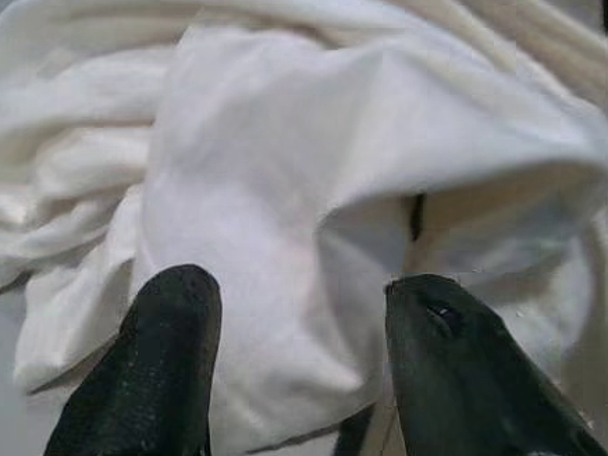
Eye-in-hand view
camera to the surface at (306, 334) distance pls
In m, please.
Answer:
That's 0.132m.
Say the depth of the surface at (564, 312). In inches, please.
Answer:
It's roughly 4.8in from the lens.
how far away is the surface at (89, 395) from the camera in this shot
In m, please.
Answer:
0.063m.
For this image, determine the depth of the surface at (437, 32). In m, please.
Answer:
It's about 0.139m away.
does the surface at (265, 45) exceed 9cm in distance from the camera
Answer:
Yes.
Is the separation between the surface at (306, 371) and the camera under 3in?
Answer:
No.
